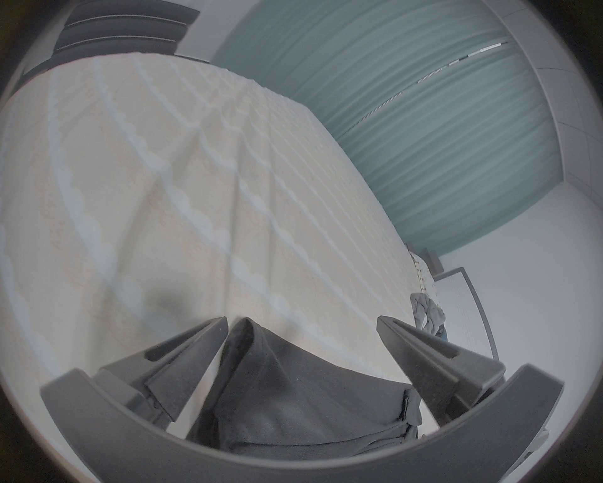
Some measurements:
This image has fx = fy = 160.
Query: Find which of the point at x=405, y=122 and the point at x=352, y=385 lies farther from the camera.
Result: The point at x=405, y=122.
Query: Looking at this photo, would you say the point at x=237, y=263 is nearer to the camera than the point at x=250, y=130?
Result: Yes.
Query: quick check: the point at x=389, y=200 or the point at x=164, y=268 closer to cam?
Result: The point at x=164, y=268.
Query: Find the depth of the point at x=320, y=260. Give it in millimetres. No need to be exact. Spell it out.
Result: Two hundred thirty-four millimetres.
Query: distance the point at x=237, y=263 and the point at x=250, y=130
Give it in millimetres. No need to be exact. Spell it out.
Result: Two hundred fifty-one millimetres.
